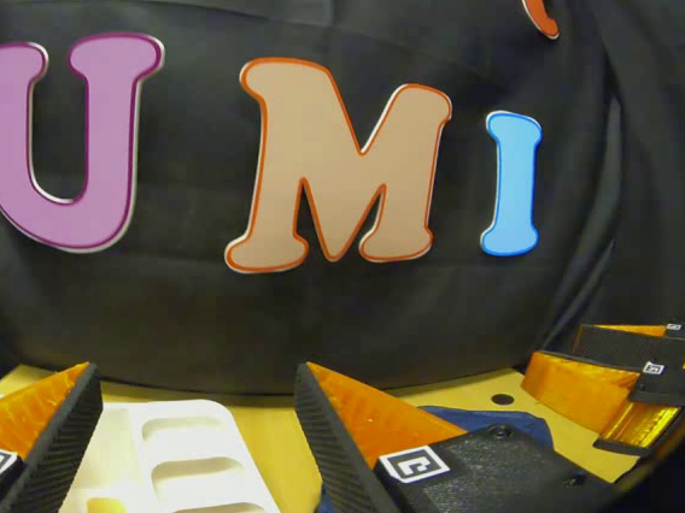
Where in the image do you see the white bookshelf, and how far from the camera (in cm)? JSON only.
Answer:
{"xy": [182, 491], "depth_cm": 28.6}

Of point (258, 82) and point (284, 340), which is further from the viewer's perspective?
point (284, 340)

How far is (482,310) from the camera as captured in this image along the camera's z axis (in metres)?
0.711

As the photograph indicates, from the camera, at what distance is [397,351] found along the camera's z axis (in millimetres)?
633

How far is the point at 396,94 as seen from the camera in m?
0.467

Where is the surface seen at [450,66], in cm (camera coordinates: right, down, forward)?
(18.5, -30.3, 50.5)

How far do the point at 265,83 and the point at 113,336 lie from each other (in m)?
0.426

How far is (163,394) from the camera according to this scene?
55.1 cm

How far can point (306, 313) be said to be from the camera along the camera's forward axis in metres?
0.525

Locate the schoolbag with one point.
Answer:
(525, 424)

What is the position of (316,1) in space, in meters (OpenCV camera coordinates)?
(-0.005, -0.356, 0.390)

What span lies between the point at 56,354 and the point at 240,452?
35.0cm

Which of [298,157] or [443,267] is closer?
[298,157]

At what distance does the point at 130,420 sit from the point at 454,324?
1.790ft

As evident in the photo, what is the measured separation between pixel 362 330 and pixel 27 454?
531mm

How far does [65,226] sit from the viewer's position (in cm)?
36.9

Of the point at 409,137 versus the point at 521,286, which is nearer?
the point at 409,137

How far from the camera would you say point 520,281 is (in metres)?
0.745

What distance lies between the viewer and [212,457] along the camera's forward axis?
0.328m
